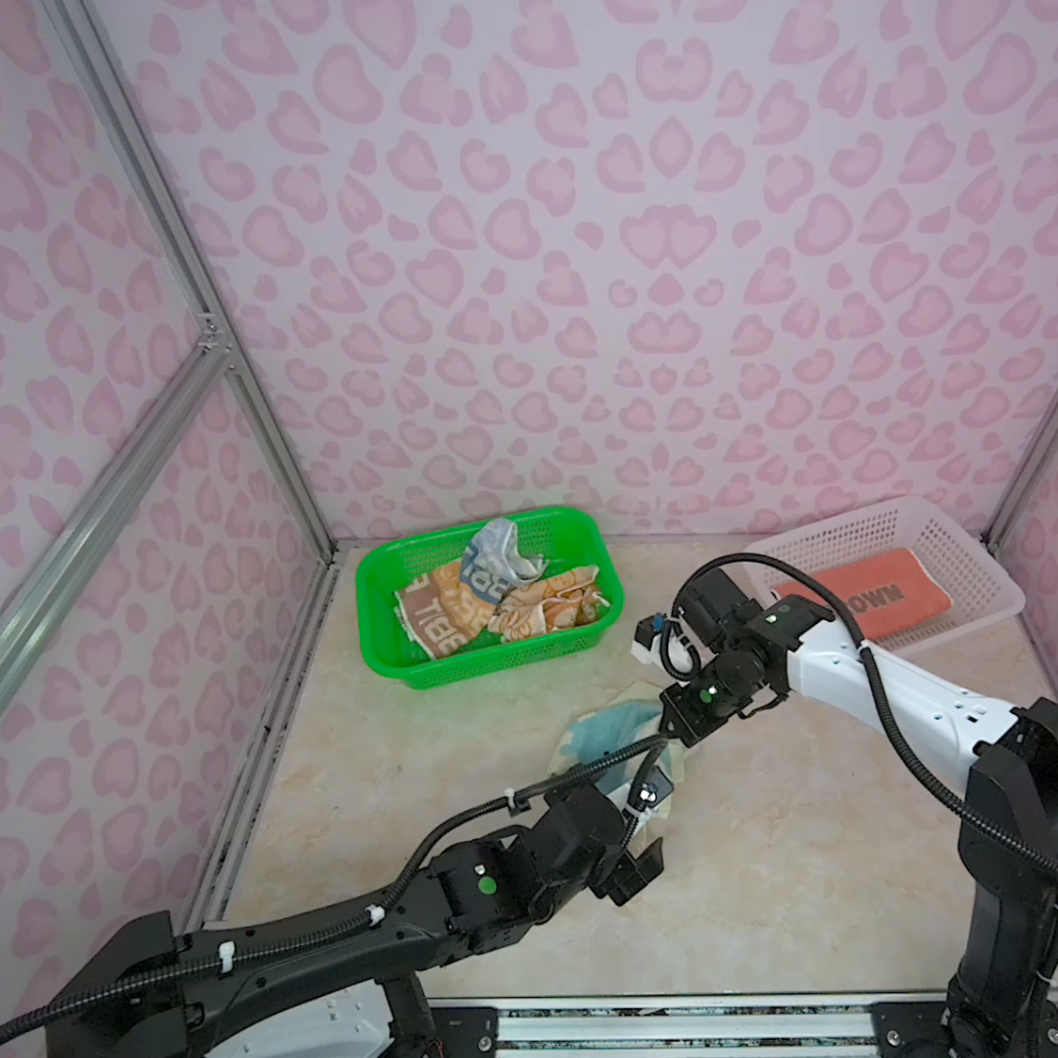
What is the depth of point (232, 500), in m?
1.011
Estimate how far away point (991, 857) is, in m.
0.497
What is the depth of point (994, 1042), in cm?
65.2
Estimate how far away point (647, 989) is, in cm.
78.7
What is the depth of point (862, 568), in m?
1.155
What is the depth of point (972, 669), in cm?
105.0
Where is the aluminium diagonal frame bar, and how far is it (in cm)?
(200, 380), 87.2 cm
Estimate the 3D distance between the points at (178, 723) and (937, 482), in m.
1.186
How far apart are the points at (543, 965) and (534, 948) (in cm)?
2.3
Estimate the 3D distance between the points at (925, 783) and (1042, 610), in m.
0.841
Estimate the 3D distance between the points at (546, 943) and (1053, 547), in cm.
97.1
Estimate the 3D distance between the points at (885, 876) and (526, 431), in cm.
80.2
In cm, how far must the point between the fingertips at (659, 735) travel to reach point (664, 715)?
11.1
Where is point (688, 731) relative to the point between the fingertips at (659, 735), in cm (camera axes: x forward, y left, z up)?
-11.4, -2.5, 2.6
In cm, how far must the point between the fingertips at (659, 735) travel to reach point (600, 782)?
14.0
